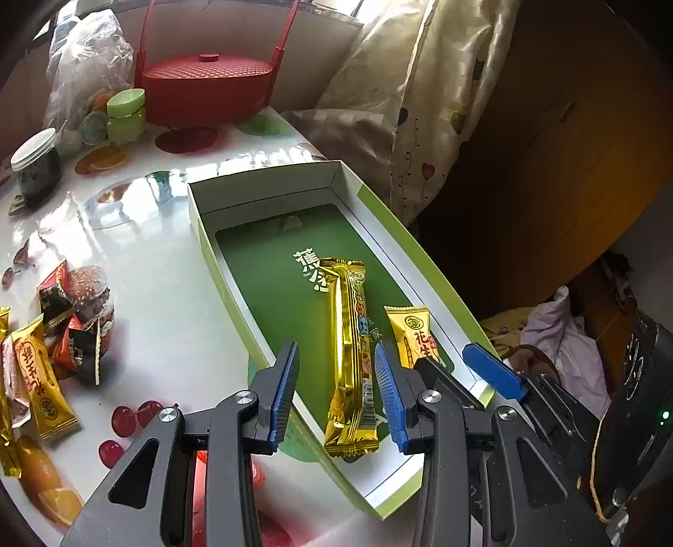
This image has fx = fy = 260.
In this picture, how far from the camera is the spot at [330, 355], in cm? 16.5cm.
Need to know the nearer one: the spot at [241, 328] or the spot at [251, 187]. It's the spot at [241, 328].
What distance is there between the spot at [349, 272] and the spot at [451, 433], in cm? About 13.7cm, straight-line.
What's the camera depth reading for the spot at [390, 447], in cm? I'd say 14.3cm.
